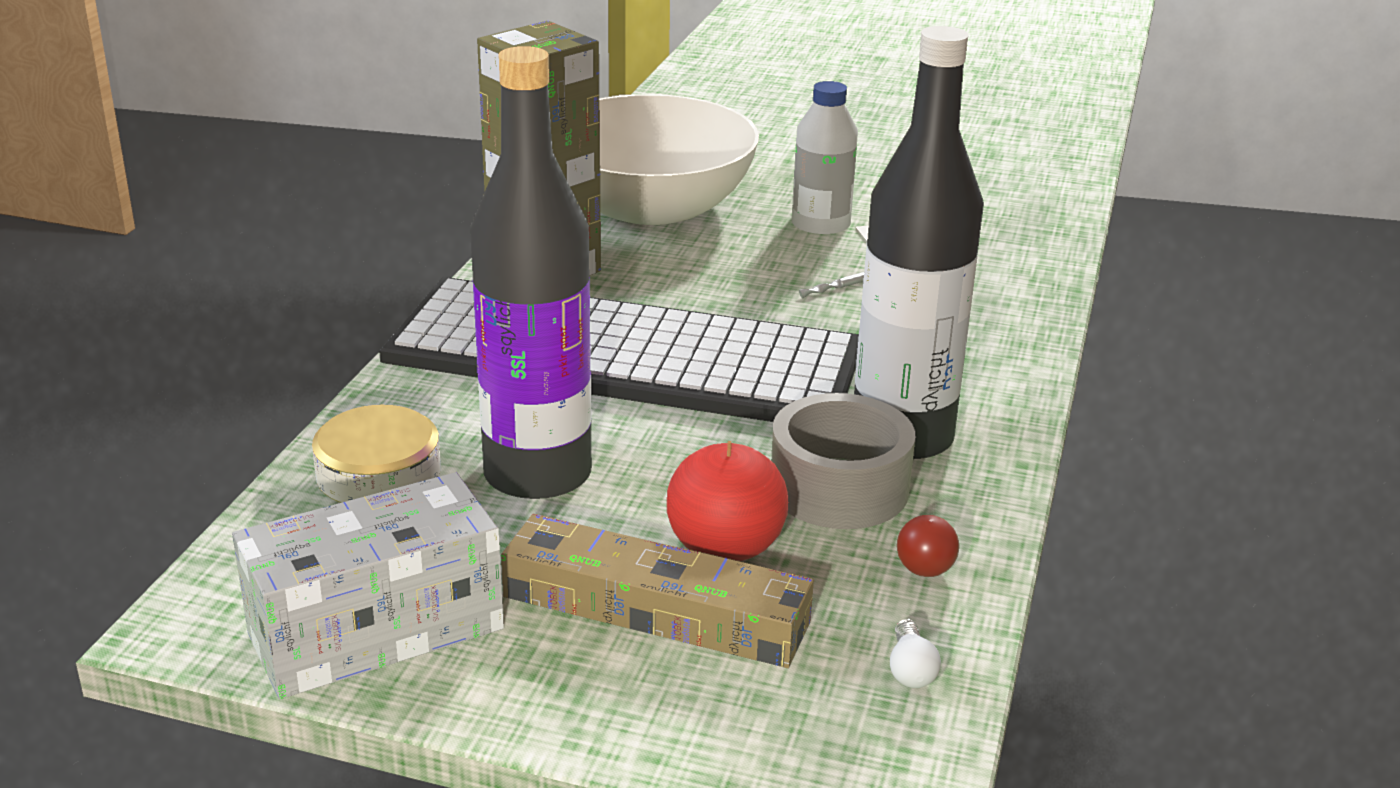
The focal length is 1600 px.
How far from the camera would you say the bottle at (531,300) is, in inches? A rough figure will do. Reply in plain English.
40in.
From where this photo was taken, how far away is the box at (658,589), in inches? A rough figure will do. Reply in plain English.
That's 38in.
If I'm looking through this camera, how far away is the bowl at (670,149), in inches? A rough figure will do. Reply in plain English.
I'd say 61in.
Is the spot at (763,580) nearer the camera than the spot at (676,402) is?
yes
